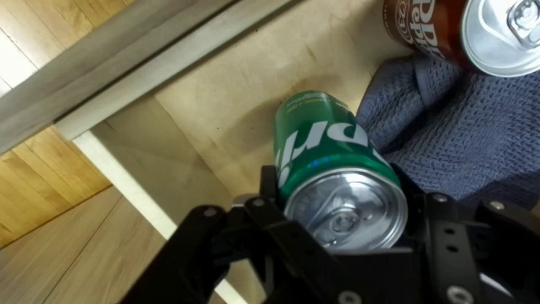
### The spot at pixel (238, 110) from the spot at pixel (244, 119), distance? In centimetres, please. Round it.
Approximately 1 cm.

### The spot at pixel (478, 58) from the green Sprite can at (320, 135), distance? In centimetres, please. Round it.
Approximately 8 cm.

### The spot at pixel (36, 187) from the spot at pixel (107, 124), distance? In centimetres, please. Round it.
Approximately 128 cm.

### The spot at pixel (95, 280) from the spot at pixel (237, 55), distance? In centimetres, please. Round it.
Approximately 48 cm.

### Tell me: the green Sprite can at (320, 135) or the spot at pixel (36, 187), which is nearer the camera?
The green Sprite can at (320, 135).

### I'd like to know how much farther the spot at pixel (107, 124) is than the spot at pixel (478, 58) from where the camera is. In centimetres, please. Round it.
Approximately 5 cm.

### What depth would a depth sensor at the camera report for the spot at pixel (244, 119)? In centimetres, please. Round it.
Approximately 27 cm.

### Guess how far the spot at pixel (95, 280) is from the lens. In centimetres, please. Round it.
Approximately 52 cm.

